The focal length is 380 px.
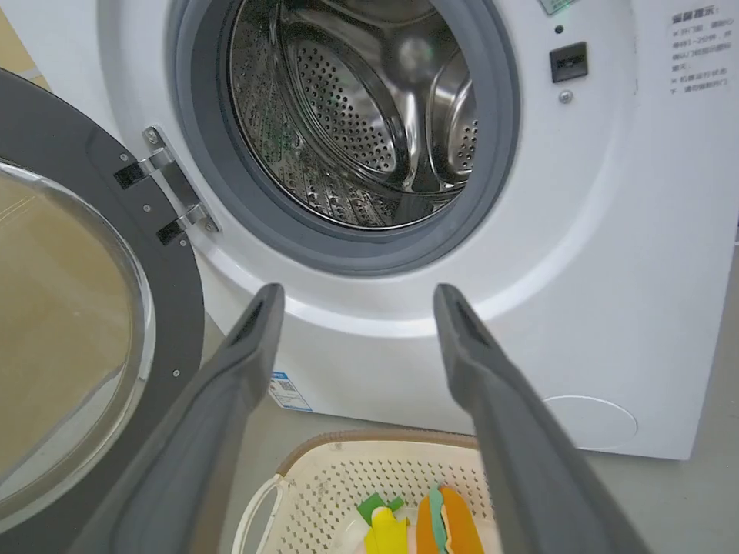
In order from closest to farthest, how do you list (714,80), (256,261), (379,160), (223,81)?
(714,80), (223,81), (256,261), (379,160)

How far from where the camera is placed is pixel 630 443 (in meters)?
0.448

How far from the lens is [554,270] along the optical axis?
13.29 inches

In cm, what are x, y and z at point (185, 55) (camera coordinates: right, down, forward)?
(-17.2, -20.8, 34.1)

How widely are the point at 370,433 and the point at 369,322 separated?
0.437 ft

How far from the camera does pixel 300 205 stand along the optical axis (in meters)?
0.505

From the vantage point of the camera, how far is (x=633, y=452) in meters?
0.455

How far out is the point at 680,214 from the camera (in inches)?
10.72

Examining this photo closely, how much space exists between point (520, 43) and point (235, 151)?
0.324m

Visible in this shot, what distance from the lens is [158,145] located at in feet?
1.365

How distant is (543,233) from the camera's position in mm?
335

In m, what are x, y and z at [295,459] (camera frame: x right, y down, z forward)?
(-0.092, 0.227, 0.467)

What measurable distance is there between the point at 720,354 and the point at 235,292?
69.7 cm

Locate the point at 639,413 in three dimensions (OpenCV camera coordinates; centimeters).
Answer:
(28.8, 14.6, 41.1)

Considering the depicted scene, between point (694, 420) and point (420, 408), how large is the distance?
0.306 metres

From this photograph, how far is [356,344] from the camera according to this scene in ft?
1.639

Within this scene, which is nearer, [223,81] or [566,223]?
[566,223]

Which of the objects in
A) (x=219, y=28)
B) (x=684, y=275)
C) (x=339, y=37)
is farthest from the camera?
(x=339, y=37)

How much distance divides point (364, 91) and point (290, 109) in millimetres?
143

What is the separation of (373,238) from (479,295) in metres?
0.137

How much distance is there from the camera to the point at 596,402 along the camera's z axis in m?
0.419

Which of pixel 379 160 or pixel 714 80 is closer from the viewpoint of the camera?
pixel 714 80

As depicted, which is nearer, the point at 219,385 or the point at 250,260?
the point at 219,385
